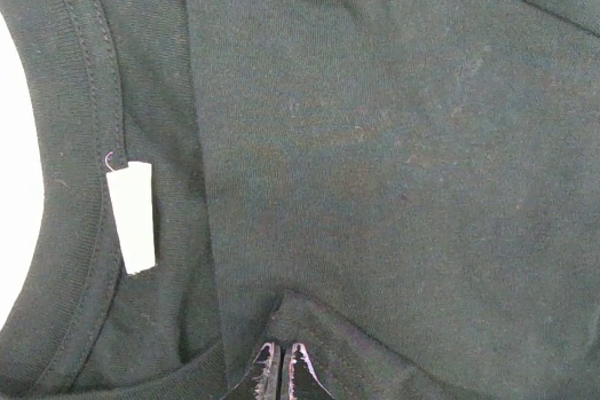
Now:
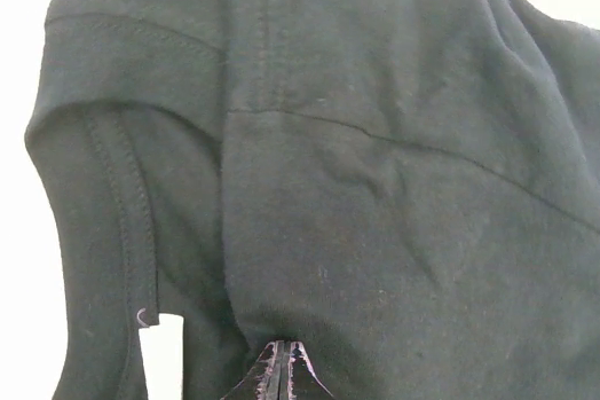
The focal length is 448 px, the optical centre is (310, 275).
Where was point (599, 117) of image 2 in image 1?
out of view
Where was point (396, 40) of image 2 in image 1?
out of view
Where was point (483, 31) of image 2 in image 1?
out of view
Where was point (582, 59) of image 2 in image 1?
out of view
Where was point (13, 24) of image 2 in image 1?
out of view
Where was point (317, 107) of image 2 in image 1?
out of view
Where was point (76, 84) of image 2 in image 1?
out of view
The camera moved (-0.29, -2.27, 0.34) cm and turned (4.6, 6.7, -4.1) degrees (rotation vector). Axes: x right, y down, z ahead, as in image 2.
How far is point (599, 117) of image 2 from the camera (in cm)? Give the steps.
Same point in image 1: out of view, so can't triangulate
Depth by eye ≈ 18.6 cm
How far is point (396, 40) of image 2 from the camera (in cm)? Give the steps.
Same point in image 1: out of view, so can't triangulate
Depth by eye ≈ 15.2 cm
